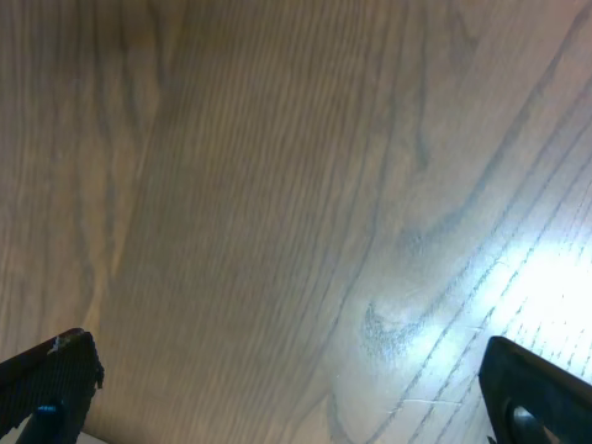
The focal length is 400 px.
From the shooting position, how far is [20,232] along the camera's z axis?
11.41 inches

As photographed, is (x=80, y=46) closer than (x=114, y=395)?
Yes

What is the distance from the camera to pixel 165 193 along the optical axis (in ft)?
0.901

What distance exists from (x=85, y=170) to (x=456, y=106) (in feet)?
0.825

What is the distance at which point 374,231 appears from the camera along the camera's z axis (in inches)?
10.61

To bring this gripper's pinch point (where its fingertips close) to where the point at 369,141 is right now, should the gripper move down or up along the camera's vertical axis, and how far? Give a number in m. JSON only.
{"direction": "up", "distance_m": 0.086}

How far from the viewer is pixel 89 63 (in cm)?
26.0

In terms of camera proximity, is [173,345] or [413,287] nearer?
[413,287]

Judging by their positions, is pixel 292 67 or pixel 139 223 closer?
pixel 292 67

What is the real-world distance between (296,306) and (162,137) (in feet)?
0.489

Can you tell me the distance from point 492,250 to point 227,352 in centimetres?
19.9

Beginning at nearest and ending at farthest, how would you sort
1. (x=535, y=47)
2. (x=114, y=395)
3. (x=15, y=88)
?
(x=535, y=47) < (x=15, y=88) < (x=114, y=395)

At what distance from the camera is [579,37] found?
9.33 inches

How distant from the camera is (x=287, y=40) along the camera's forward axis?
0.813 feet

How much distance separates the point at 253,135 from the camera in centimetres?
26.2

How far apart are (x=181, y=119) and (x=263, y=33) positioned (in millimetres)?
76

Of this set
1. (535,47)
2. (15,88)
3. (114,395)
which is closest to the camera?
(535,47)

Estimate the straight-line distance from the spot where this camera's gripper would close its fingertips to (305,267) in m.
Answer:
0.184

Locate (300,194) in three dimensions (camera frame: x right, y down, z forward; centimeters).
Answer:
(0.3, -1.9, 26.8)

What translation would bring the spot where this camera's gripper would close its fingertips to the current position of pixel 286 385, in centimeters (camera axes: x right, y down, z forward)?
(-0.4, 8.8, 20.4)

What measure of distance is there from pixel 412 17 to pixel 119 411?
0.355 metres

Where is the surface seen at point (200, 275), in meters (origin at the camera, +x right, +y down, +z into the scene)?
(-0.069, 0.038, 0.286)

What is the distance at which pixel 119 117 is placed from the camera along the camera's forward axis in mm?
266

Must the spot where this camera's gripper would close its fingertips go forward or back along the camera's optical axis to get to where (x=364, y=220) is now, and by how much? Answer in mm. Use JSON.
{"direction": "forward", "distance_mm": 173}

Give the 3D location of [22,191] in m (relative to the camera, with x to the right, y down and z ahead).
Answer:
(-0.199, -0.022, 0.283)

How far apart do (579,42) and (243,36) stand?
20.0 cm

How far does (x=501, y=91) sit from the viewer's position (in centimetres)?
24.6
